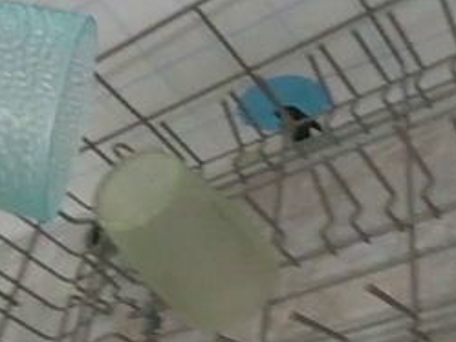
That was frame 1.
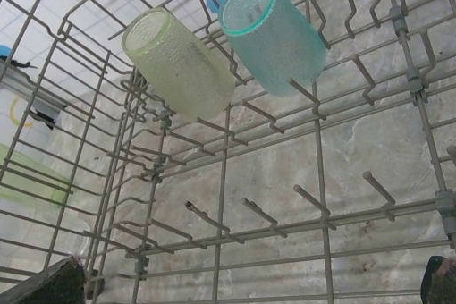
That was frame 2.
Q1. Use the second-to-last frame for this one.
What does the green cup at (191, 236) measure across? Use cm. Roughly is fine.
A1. 7 cm

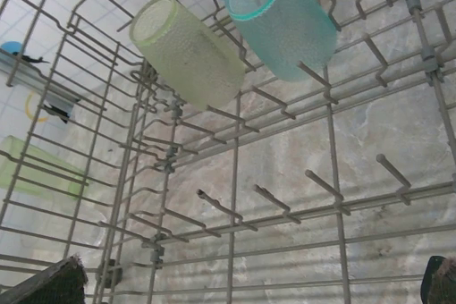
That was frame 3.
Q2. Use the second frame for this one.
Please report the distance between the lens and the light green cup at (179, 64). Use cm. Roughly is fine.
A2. 34 cm

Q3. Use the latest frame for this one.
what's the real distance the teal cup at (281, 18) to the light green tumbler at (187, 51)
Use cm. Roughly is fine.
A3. 10 cm

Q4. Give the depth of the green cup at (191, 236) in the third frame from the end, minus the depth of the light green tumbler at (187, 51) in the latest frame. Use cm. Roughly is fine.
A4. 8 cm

